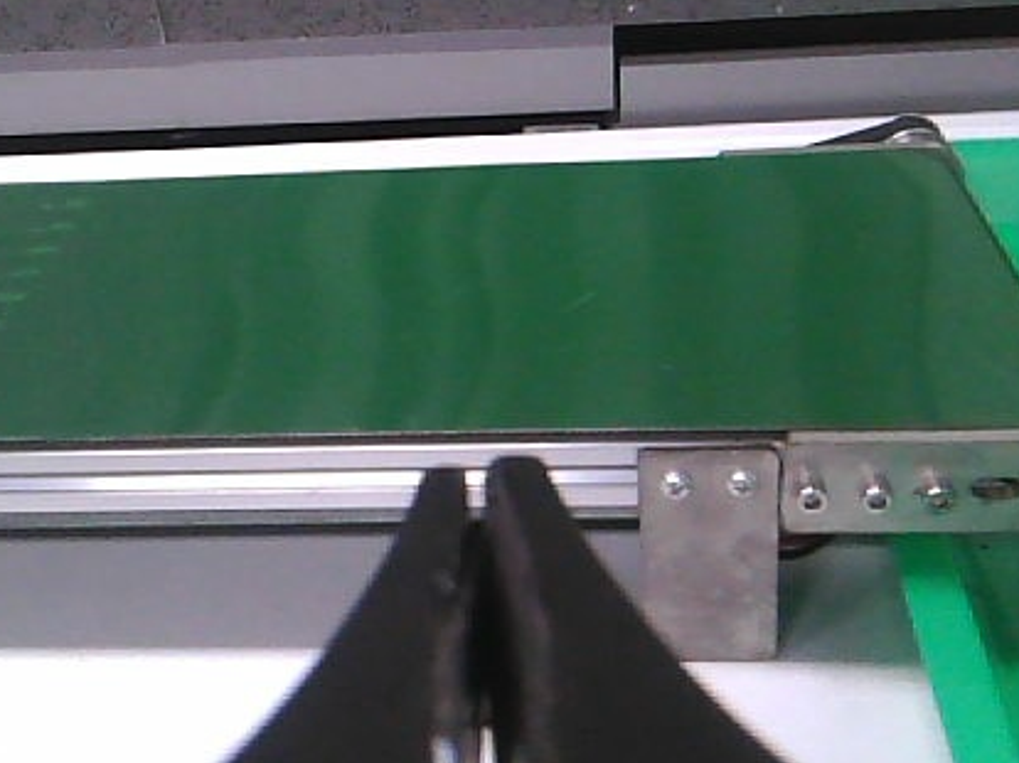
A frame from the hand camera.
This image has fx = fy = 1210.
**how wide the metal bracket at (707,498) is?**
3.2 centimetres or so.

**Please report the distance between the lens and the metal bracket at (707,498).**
Depth: 29.2 centimetres.

